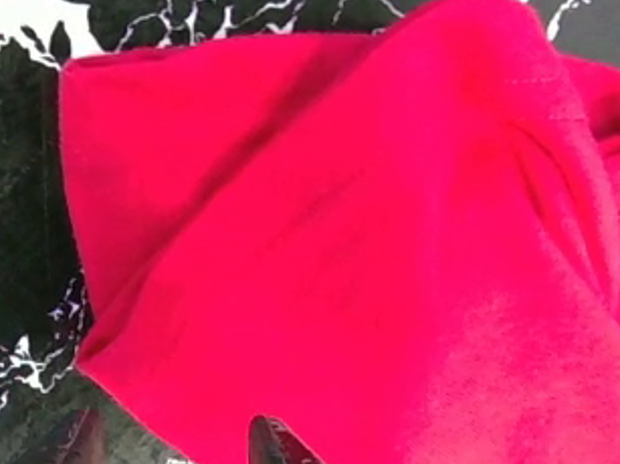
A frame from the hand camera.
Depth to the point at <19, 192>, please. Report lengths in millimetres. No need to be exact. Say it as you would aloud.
One hundred fifty-three millimetres
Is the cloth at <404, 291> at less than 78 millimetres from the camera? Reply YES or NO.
NO
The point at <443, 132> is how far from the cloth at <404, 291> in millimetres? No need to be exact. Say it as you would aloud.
Thirty-one millimetres
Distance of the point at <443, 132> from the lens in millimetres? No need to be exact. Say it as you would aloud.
One hundred fifty-nine millimetres
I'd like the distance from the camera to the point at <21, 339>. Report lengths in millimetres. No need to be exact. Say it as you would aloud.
One hundred fifty-seven millimetres
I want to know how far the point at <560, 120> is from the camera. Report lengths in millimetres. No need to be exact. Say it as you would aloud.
One hundred sixty millimetres
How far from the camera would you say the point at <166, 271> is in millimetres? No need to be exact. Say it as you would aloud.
One hundred fifty-seven millimetres
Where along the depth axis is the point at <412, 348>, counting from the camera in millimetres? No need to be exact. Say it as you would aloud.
One hundred sixty-one millimetres
